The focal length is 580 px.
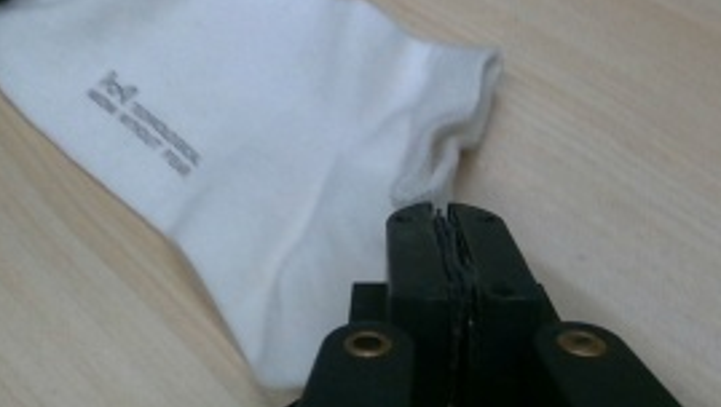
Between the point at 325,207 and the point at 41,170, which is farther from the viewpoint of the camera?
the point at 41,170

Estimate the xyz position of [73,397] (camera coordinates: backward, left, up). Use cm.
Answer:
(-13.3, 6.5, -4.4)

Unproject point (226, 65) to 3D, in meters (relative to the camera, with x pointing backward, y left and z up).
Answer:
(-0.167, 0.038, 0.039)

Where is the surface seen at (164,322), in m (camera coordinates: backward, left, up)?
(-0.138, 0.045, -0.028)

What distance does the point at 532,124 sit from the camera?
145mm

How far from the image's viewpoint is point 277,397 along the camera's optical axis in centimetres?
11.9

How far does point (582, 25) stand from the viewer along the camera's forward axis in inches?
6.14

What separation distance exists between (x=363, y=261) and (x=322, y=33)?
7.3 centimetres

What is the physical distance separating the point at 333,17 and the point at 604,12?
7.4cm

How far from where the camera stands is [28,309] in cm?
14.4

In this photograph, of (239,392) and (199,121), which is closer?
(239,392)

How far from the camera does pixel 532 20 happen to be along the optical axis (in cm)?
15.9

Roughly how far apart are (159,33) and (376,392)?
0.149 m

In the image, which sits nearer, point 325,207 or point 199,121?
point 325,207

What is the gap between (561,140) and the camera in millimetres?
142

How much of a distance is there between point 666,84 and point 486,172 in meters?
0.052

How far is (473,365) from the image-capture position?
73 mm

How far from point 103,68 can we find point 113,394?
94 mm

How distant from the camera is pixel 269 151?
153 millimetres

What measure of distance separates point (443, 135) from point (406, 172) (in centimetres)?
1.4

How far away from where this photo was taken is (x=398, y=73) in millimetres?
152
